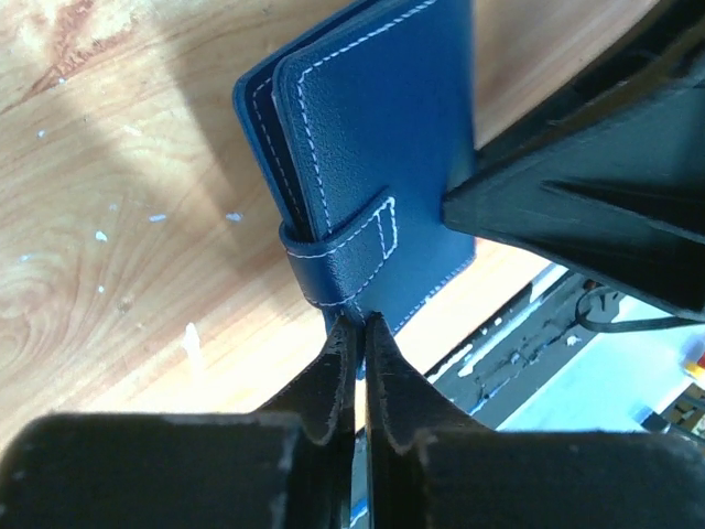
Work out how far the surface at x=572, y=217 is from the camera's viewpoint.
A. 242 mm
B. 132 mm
B.
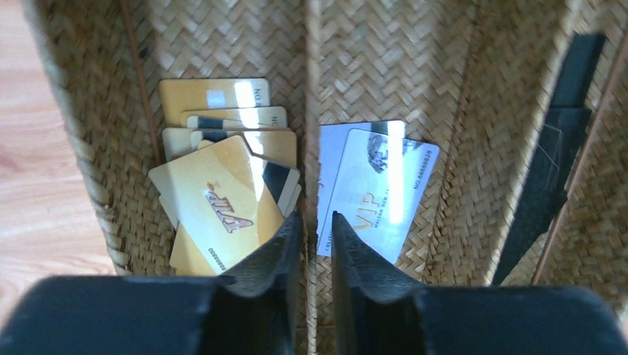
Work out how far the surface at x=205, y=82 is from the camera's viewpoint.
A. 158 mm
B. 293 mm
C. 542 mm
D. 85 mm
A.
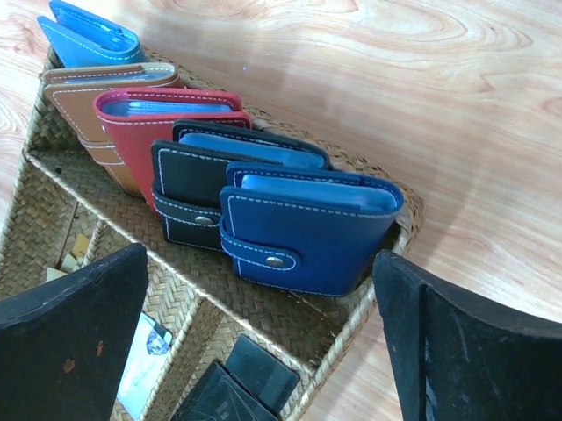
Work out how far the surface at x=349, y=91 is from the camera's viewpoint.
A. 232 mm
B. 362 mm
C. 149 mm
A.
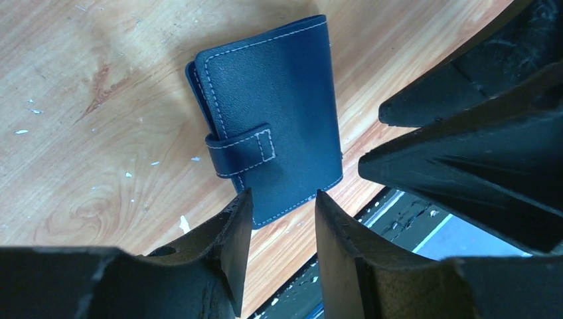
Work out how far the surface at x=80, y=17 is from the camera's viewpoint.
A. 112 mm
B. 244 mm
A.
